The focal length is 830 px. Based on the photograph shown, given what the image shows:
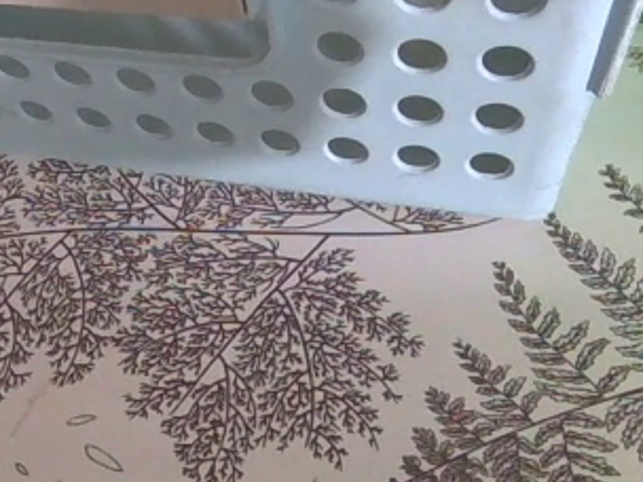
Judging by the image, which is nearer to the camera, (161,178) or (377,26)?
(377,26)

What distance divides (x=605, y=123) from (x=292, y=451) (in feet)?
0.35

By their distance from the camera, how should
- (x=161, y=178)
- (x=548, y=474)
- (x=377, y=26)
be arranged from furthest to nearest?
(x=161, y=178) → (x=548, y=474) → (x=377, y=26)

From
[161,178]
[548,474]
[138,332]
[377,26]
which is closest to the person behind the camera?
[377,26]

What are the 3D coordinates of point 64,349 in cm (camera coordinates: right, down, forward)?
(-5.6, 2.3, 17.8)

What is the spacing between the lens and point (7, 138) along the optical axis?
0.20m

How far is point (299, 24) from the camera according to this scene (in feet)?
0.45

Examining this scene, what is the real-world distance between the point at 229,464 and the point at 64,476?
3.3cm

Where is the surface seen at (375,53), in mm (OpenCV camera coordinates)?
(9, -33, 143)

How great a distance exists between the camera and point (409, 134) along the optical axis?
16.1 cm

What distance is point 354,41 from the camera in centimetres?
14.2

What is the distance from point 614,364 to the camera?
17.0 cm

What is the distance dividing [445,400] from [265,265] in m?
0.05

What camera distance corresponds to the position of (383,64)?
0.14m

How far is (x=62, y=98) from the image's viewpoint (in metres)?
0.17

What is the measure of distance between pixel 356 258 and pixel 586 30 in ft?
0.25

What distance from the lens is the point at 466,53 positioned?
0.14m

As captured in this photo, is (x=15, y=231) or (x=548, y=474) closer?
(x=548, y=474)

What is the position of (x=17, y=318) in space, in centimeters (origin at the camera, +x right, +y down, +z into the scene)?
(-6.8, 1.7, 18.3)

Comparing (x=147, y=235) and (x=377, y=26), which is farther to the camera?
(x=147, y=235)

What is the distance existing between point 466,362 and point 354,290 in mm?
28

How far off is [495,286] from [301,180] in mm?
48

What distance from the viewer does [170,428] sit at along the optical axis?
0.17 metres
